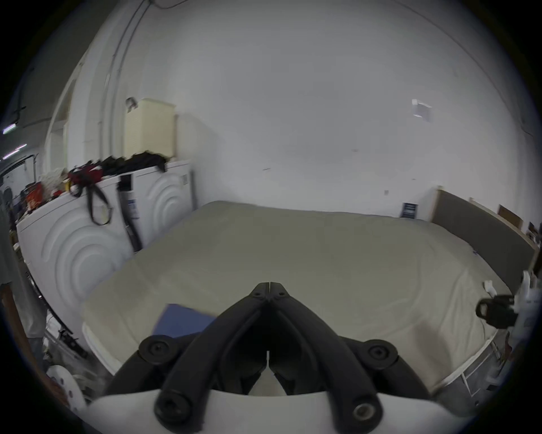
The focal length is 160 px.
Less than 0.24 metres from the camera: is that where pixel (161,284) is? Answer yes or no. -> No.
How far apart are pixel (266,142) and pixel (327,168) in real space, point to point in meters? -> Approximately 0.485 metres.
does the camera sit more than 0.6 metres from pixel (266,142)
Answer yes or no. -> Yes.
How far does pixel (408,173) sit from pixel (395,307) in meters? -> Approximately 1.175 metres.
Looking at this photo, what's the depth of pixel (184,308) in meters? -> Approximately 0.350 metres.
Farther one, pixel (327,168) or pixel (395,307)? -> Pixel (327,168).
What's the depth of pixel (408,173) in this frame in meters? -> Approximately 0.981 metres.
